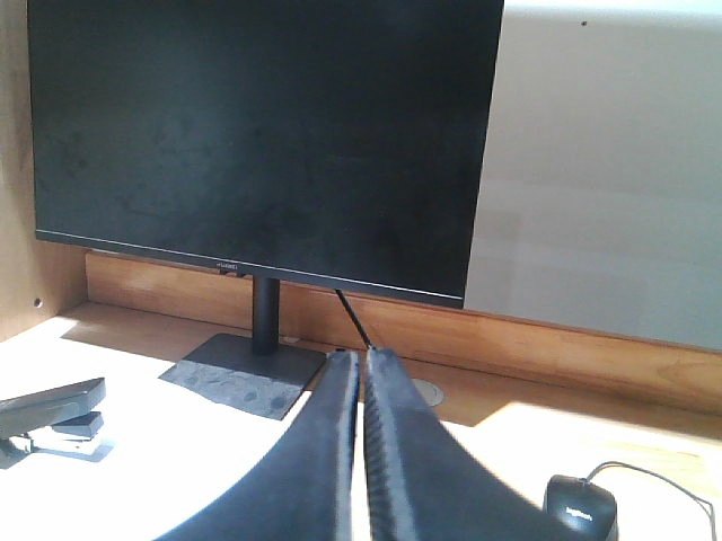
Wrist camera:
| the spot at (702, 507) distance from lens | 0.55 m |
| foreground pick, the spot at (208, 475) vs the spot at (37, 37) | the spot at (208, 475) |
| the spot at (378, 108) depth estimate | 0.56 m |
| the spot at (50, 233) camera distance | 0.69 m |
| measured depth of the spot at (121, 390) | 0.65 m |
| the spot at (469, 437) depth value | 0.63 m |
